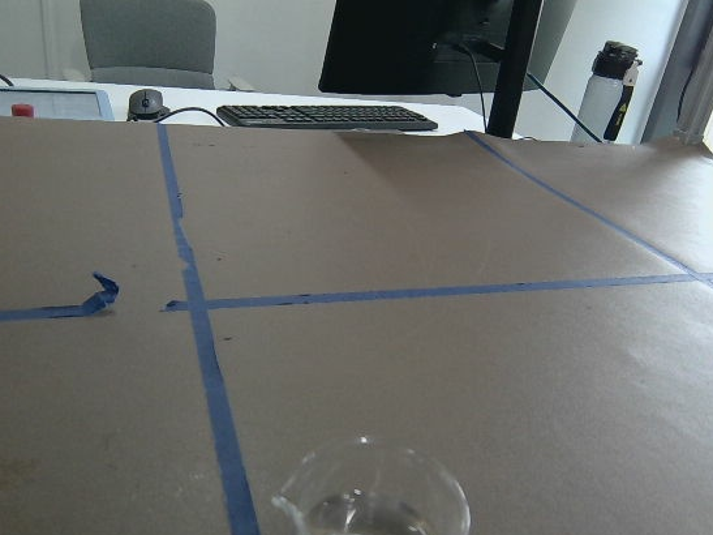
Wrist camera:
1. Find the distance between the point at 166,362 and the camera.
approximately 305 mm
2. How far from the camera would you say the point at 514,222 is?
approximately 560 mm
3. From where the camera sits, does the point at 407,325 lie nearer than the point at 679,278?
yes
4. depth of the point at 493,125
approximately 914 mm
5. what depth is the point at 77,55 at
approximately 2313 mm
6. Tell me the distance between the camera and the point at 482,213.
approximately 570 mm
